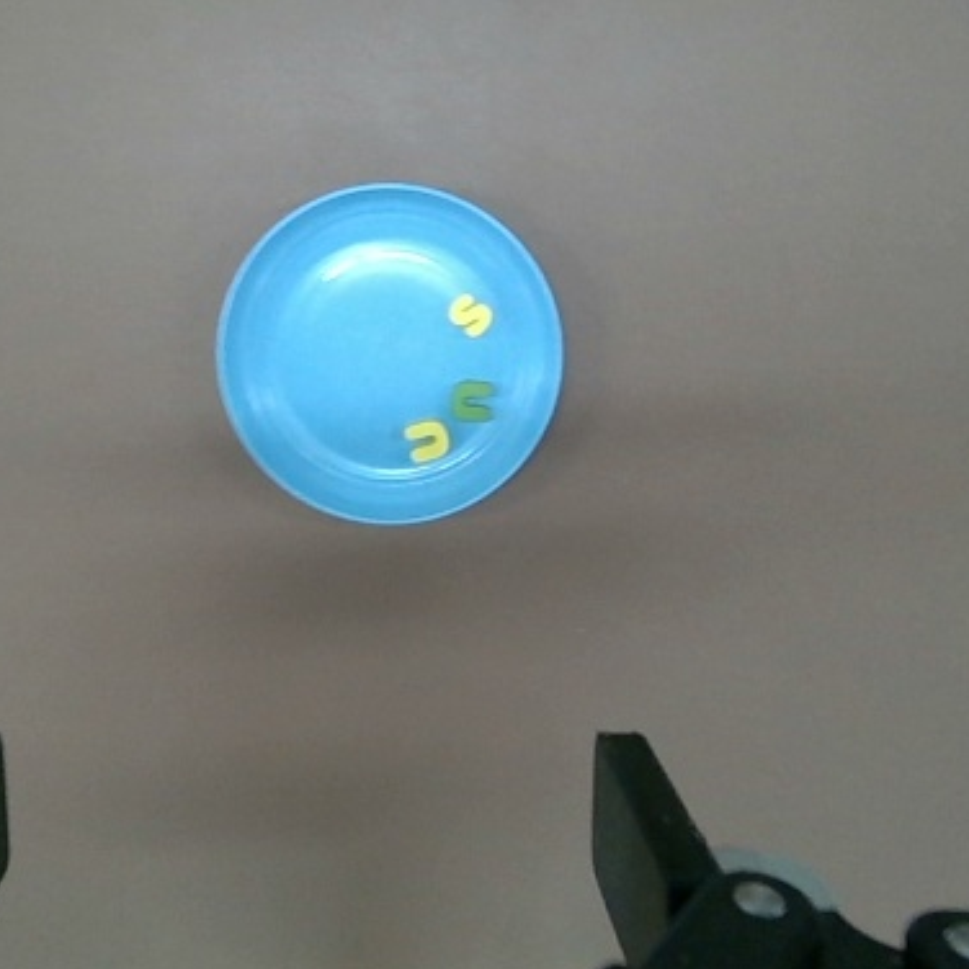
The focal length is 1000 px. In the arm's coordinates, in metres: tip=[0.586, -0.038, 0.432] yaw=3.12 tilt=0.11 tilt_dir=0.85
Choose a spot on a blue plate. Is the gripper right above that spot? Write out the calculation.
Blue plate: pixel (390, 341)
Spot straight below the gripper: (403, 353)
Error right in the image ≈ -0.007 m
Error up in the image ≈ 0.008 m
Image right, in the arm's axes = (cos(yaw), sin(yaw)) = (cos(3.12), sin(3.12)) = (-1.000, 0.022)
Image up, in the arm's axes = (-sin(yaw), cos(yaw)) = (-0.022, -1.000)
Move = error right × image right + error up × image up = -0.007 × (-1.000, 0.022) + 0.008 × (-0.022, -1.000) = (0.007, -0.008) m
Goal = tip + move = (0.586, -0.038) + (0.007, -0.008) = (0.593, -0.046) m
Distance to move = √(0.007² + (-0.008)²) = 0.011 m
Lined up (within 0.02 m)? 0.011 < 0.02, so yes
